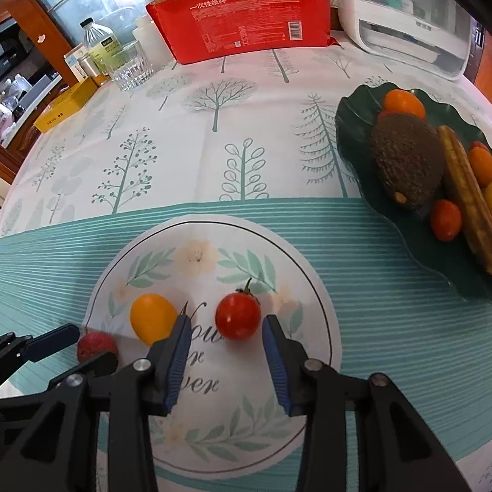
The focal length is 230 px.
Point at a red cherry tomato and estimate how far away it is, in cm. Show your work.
Location: (237, 316)
Edge pixels: (218, 331), (258, 301)
Span in pixels = √((258 - 218)² + (331 - 301)²) = 50 px
Actual span ≈ 2.9 cm
Distance = focal length × actual span / span in pixels = 230 × 2.9 / 50 = 13.3 cm
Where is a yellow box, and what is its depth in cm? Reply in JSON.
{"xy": [64, 106], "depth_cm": 35.0}
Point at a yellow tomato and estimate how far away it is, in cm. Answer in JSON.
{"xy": [152, 318], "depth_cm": 13.4}
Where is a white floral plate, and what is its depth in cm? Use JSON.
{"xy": [316, 302], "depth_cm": 13.8}
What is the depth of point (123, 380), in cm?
6.7
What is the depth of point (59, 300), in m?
0.193
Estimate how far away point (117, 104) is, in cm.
30.7
